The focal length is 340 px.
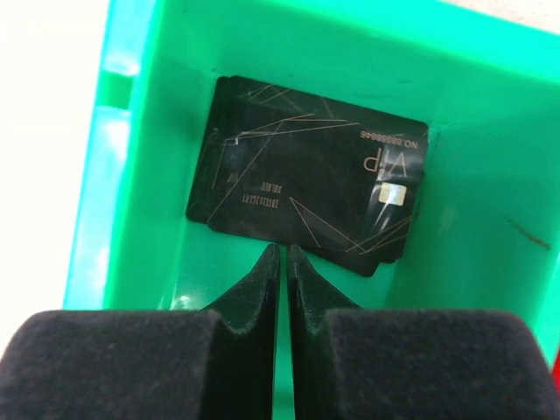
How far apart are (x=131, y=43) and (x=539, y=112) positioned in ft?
0.375

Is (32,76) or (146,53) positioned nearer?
(146,53)

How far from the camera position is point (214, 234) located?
5.92 inches

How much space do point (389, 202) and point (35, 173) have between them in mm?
151

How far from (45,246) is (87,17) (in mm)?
96

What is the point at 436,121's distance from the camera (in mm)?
142

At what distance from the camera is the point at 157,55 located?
77mm

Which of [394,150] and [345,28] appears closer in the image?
[345,28]

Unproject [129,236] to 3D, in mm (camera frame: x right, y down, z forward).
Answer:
(-37, 5, 81)

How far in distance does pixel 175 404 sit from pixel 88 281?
0.188 ft

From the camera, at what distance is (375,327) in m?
0.033

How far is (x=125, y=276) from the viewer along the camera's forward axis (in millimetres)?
85

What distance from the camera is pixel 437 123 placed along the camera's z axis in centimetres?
14.4

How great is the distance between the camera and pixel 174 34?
84 mm

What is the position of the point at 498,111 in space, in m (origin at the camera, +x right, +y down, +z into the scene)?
(0.071, -0.035, 0.114)

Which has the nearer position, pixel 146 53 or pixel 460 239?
pixel 146 53

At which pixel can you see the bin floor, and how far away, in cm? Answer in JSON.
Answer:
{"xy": [490, 263], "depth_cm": 11.2}

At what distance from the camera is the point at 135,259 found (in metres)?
0.090
